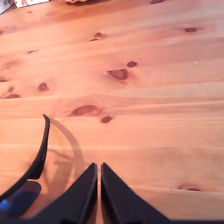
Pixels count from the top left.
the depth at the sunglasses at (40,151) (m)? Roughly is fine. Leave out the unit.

0.31

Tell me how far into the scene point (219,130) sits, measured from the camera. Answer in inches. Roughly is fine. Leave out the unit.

10

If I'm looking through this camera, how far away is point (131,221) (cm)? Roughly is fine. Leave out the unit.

8

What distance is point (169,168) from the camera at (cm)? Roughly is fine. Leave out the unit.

25

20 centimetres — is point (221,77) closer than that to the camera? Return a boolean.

False

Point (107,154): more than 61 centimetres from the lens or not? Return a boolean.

False

